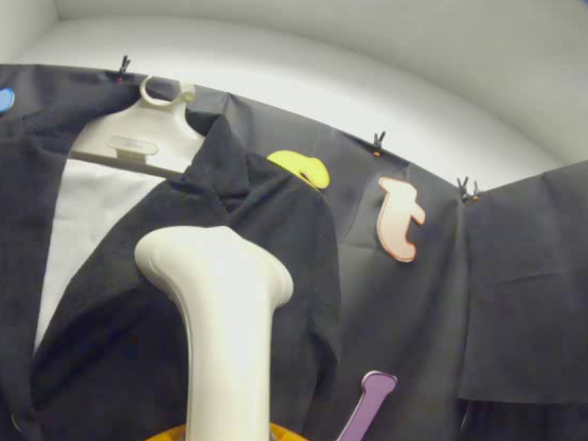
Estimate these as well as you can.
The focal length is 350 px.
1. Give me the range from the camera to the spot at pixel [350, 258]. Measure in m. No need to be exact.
The spot at pixel [350, 258] has a depth from the camera of 0.84 metres.
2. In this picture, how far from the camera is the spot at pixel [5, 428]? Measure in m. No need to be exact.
From where the picture was taken, the spot at pixel [5, 428] is about 0.12 metres away.
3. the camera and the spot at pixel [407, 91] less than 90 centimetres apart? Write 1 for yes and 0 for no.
0
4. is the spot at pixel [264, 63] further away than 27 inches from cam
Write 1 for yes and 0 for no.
1
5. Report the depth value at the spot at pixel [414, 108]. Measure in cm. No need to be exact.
The camera sees the spot at pixel [414, 108] at a depth of 152 centimetres.
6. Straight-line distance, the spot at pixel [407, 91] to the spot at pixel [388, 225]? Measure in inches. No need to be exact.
Going straight from the spot at pixel [407, 91] to the spot at pixel [388, 225] covers 42 inches.
